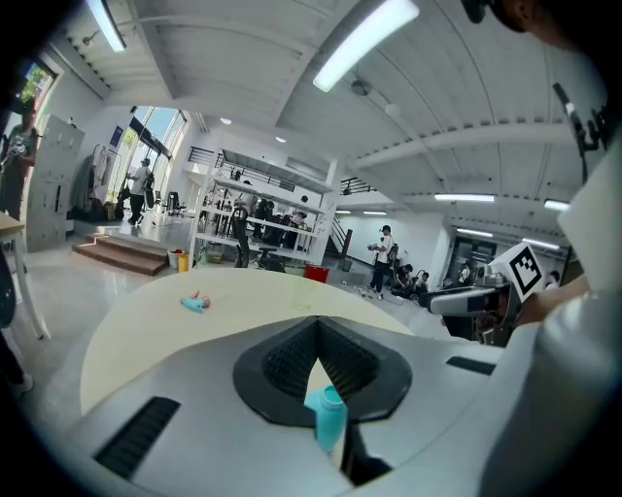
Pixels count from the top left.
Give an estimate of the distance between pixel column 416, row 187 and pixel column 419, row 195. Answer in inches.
About 17 in.

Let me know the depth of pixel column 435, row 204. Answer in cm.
About 341 cm.

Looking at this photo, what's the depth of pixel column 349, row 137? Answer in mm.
About 2266 mm.

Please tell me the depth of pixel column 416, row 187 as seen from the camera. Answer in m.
About 3.18 m.

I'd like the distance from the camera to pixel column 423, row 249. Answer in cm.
About 410 cm.

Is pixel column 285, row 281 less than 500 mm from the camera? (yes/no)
No.

